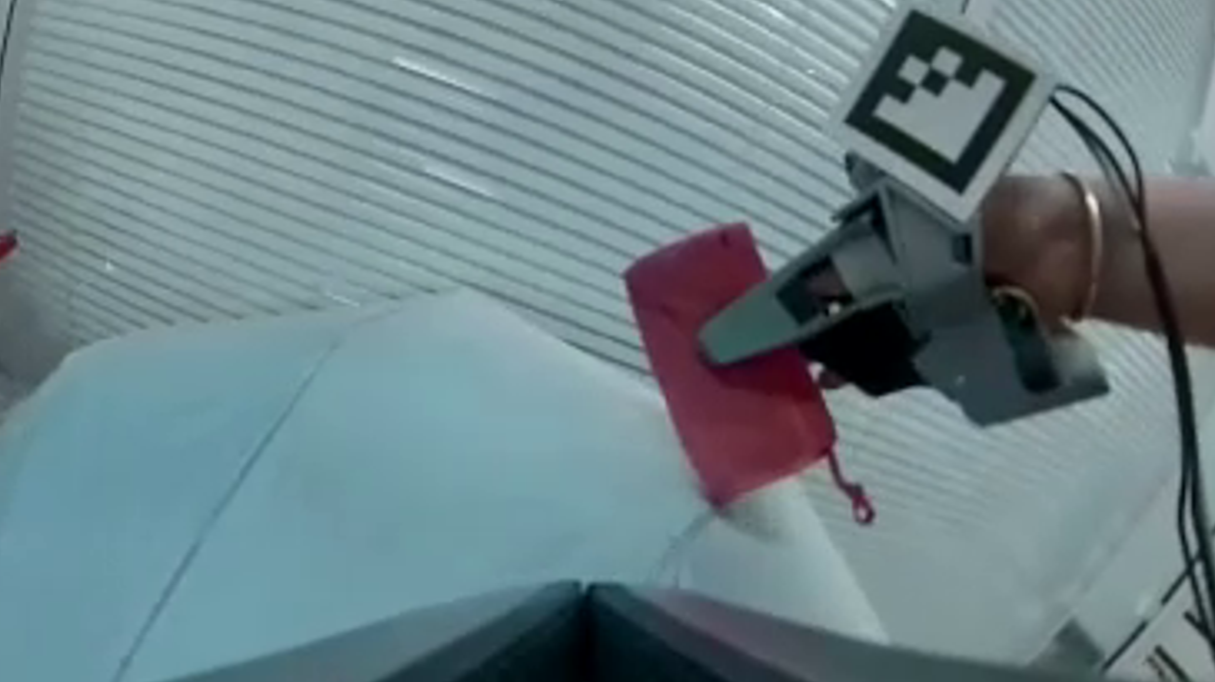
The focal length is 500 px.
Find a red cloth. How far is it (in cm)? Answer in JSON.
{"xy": [753, 420], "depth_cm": 24.5}
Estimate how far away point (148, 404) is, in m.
0.257
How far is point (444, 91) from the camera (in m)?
0.476
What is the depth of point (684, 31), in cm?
46.1
